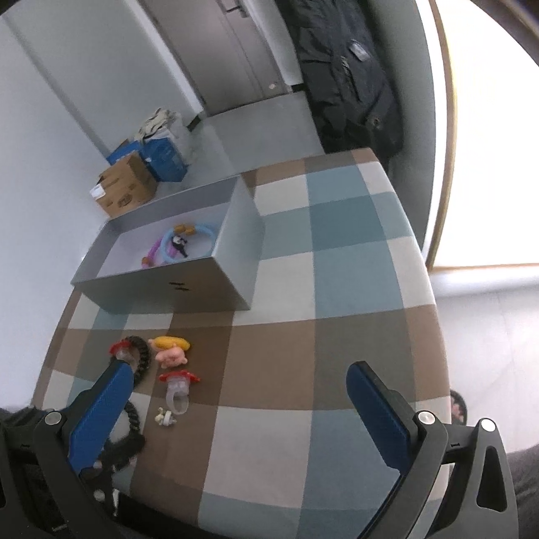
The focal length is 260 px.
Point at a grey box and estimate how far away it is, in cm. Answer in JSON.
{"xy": [217, 281], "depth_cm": 17.3}
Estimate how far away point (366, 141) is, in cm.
34.9
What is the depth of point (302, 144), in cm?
116.4
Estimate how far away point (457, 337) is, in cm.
44.7
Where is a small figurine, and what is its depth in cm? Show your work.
Pixel: (168, 348)
Edge pixels: (155, 354), (190, 346)
Apparent size = √((190 - 155)² + (354 - 346)²) = 36 px
True size ≈ 2.8 cm
Depth = focal length × true size / apparent size = 260 × 2.8 / 36 = 20.2 cm
